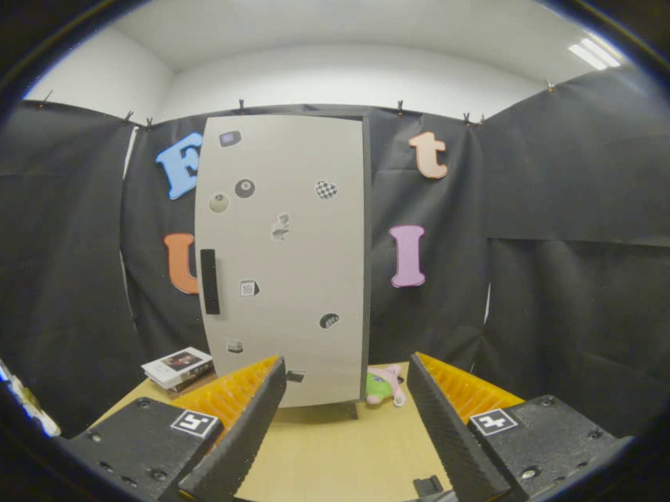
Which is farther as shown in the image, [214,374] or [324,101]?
[324,101]

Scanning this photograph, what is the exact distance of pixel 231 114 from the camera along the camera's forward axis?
1.041 m

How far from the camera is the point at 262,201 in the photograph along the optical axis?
44.8 cm

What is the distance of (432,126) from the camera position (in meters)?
1.124

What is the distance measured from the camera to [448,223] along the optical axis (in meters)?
1.136

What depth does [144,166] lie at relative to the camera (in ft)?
3.197

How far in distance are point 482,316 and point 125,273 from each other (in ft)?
5.847

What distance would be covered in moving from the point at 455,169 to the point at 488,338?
39.09 inches

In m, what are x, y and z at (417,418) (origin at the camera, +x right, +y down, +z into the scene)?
(0.240, 0.557, 0.577)

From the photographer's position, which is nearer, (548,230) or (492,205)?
(548,230)

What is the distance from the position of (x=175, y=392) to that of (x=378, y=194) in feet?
3.943

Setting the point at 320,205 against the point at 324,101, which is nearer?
the point at 320,205

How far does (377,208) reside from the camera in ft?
3.662

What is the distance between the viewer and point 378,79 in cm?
111.1

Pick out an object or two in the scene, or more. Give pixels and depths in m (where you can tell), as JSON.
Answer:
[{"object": "smooth matt grey panel door", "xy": [285, 257], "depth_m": 0.458}, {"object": "pale wood-grain tabletop", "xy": [333, 454], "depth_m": 0.440}, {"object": "black plastic handle", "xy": [210, 280]}]

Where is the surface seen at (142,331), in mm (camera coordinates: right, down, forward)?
(-942, 426, 941)

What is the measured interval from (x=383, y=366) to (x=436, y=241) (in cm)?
68.2

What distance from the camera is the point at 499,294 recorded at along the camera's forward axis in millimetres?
1055
